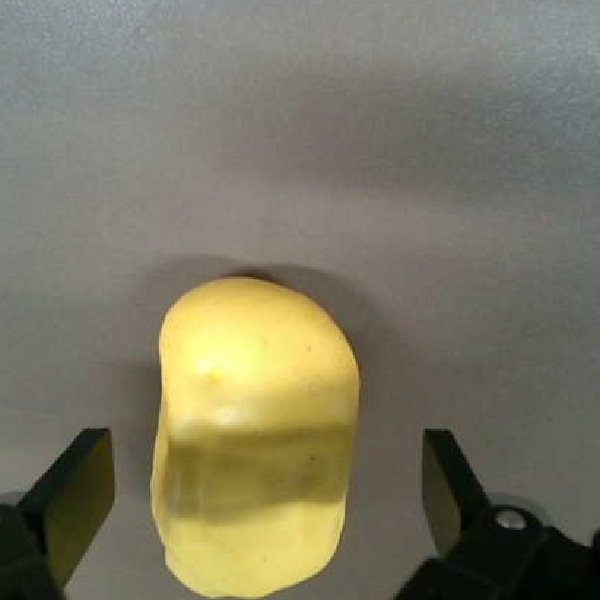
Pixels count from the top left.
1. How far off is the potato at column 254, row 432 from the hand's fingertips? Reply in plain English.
Measured from the fingertips, the potato at column 254, row 432 is 1.4 inches away.
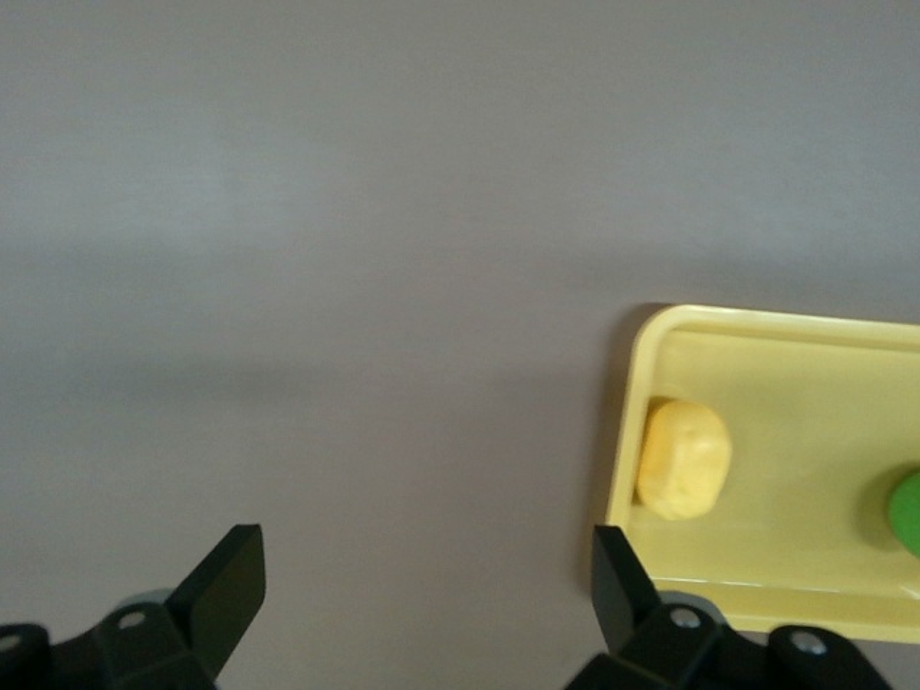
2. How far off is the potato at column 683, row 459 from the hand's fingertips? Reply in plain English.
Measured from the fingertips, the potato at column 683, row 459 is 11.5 inches away.
